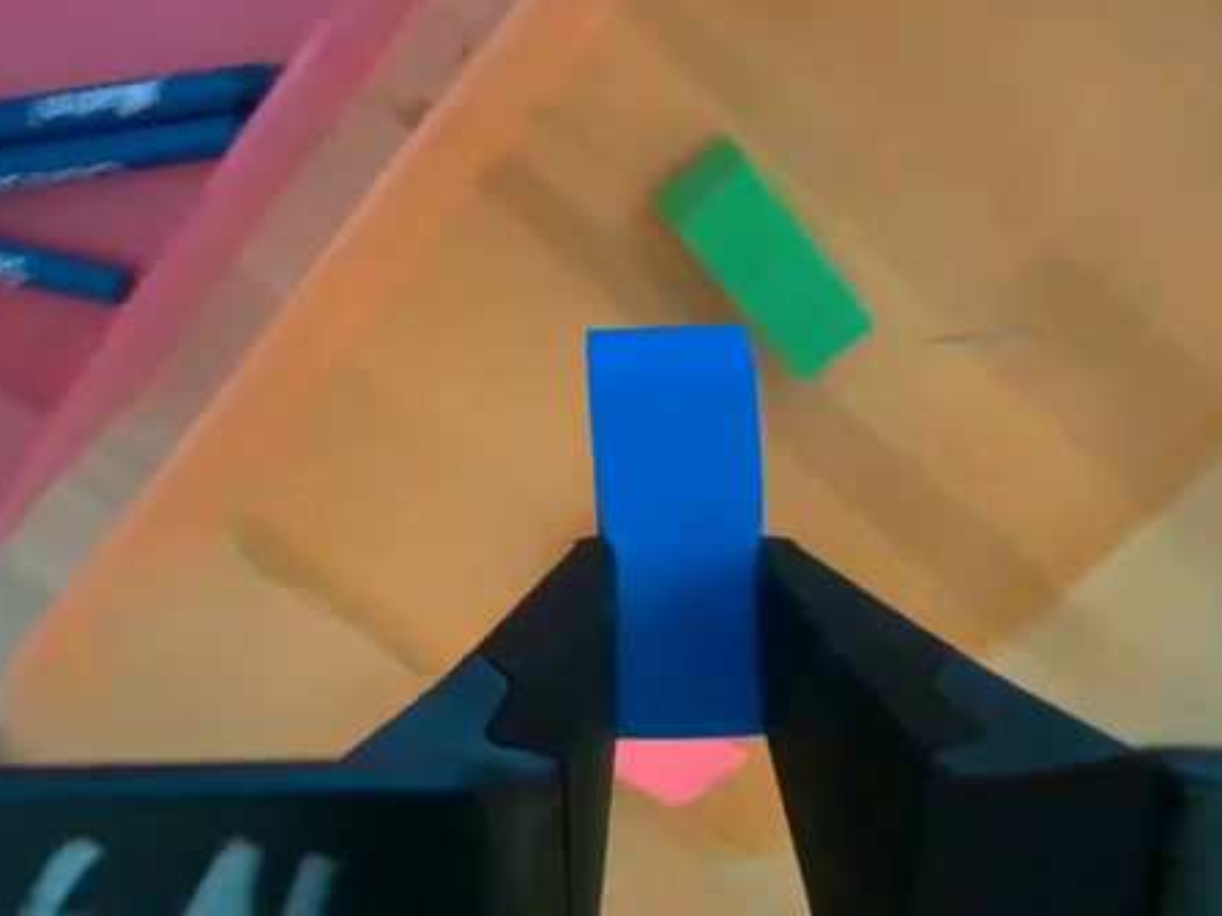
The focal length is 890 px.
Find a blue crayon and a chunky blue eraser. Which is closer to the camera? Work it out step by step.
Blue crayon: at (129, 105), depth ≈ 16.3 cm
Chunky blue eraser: at (668, 373), depth ≈ 10.0 cm
Comparison: 10.0 < 16.3
Answer: chunky blue eraser
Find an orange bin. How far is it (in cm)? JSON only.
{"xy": [1094, 135], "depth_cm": 17.8}
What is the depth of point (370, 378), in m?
0.19
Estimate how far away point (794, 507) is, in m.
0.20
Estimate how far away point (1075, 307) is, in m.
0.19
